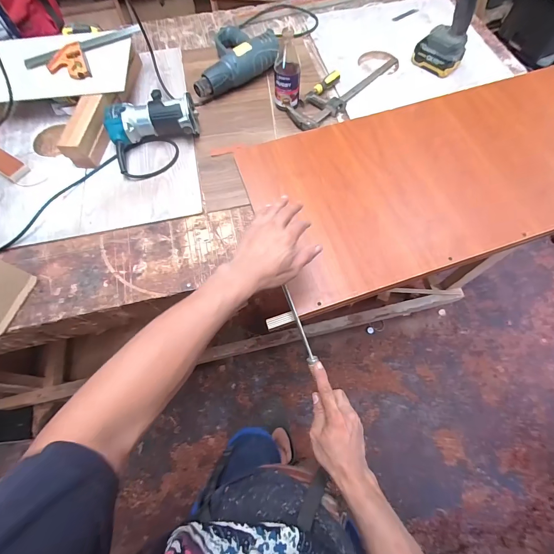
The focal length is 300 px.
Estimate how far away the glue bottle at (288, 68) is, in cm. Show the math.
Endpoints: (285, 27), (284, 110)
Actual size ≈ 19.4 cm
Apparent size = √((285 - 284)² + (110 - 27)²) = 83 px
Distance from the camera = focal length × actual size / apparent size = 300 × 19.4 / 83 = 70.1 cm
